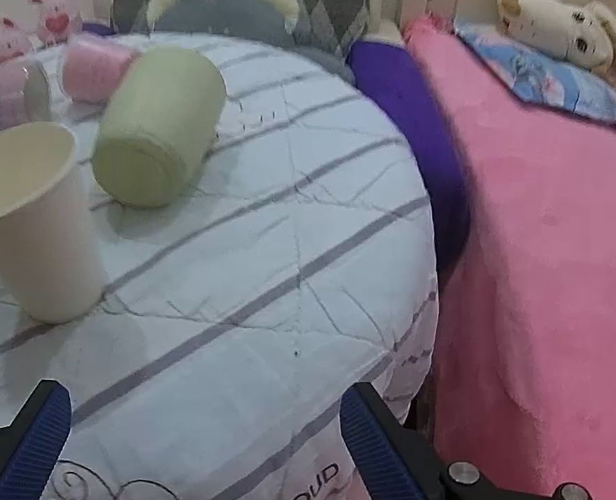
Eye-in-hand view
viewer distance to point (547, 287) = 19.3 inches.
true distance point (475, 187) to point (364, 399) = 23.7 inches.
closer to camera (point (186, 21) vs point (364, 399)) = Point (364, 399).
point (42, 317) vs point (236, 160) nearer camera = Point (42, 317).
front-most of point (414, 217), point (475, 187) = Point (414, 217).
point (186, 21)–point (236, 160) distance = 29.2 inches.
